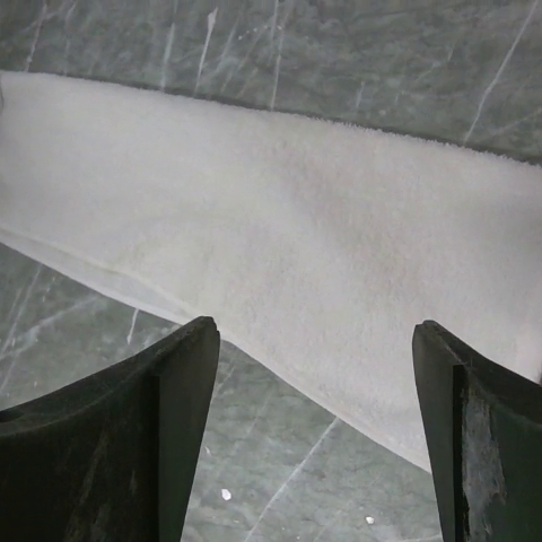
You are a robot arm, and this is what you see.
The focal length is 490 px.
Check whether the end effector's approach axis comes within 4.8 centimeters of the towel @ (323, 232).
No.
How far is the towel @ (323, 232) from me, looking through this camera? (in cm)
30.1
